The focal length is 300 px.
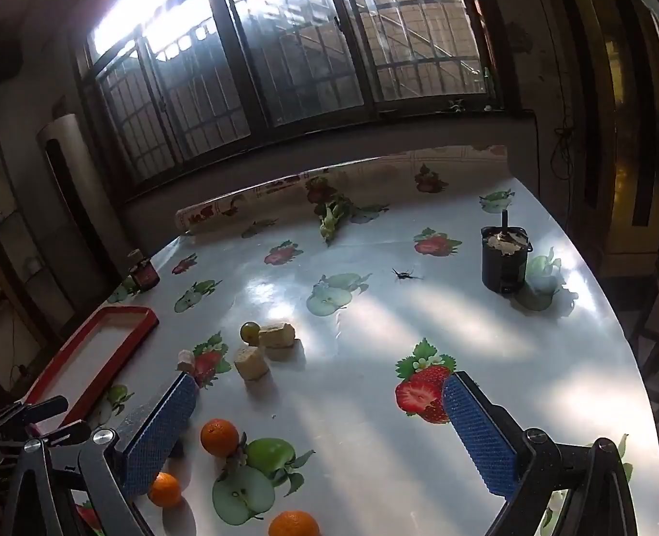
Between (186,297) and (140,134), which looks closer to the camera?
(186,297)

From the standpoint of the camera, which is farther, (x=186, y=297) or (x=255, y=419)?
(x=186, y=297)

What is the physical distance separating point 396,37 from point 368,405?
162.5 cm

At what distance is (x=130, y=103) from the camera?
5.434ft

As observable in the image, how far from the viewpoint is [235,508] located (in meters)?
0.174

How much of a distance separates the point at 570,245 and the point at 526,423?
22.7 cm

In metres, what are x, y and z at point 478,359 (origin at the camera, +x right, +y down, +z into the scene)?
(0.143, 0.085, 0.247)

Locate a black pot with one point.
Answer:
(504, 264)

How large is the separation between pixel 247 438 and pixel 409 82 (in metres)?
1.609

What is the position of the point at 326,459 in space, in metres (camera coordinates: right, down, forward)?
(-0.001, 0.154, 0.205)

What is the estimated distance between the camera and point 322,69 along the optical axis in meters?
1.351

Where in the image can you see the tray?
[137,315]

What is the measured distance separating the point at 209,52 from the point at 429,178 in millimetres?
1642

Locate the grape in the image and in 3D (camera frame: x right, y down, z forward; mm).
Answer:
[250, 332], at (-95, 76, 341)

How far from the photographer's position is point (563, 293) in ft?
0.840

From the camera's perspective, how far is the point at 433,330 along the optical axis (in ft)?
0.973

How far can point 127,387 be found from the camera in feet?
1.063

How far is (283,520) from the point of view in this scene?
0.466 ft

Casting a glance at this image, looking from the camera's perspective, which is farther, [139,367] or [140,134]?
[140,134]

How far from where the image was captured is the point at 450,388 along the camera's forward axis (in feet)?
0.333
